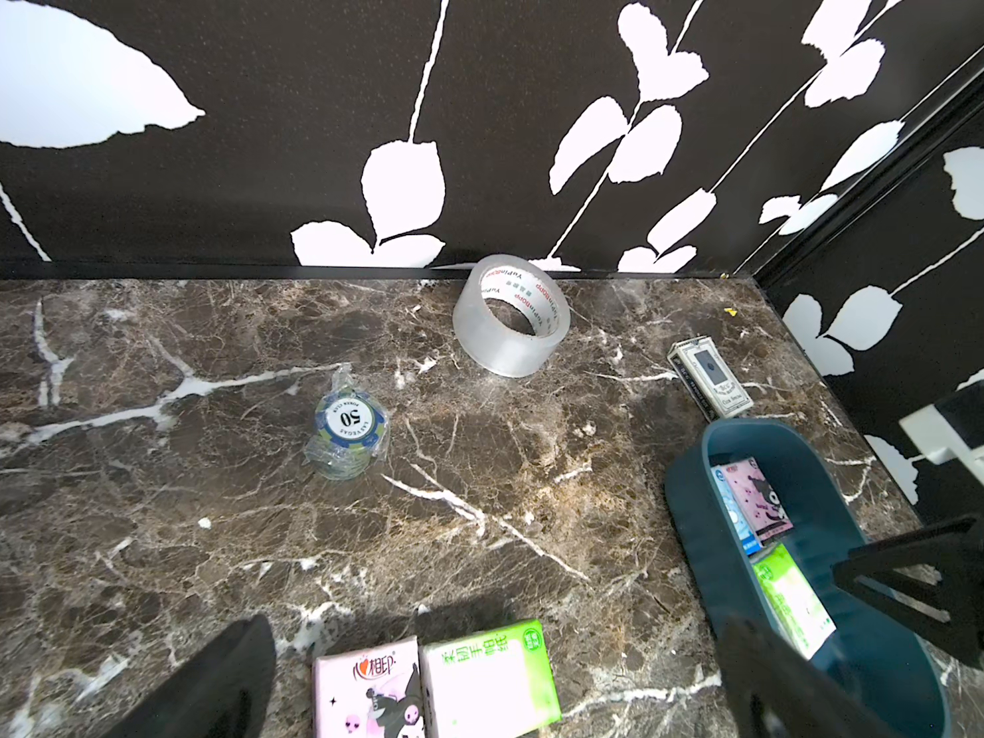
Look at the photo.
Only counting the approach direction, the translucent grey tape roll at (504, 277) is forward of the fingertip plane by 36.0 cm.
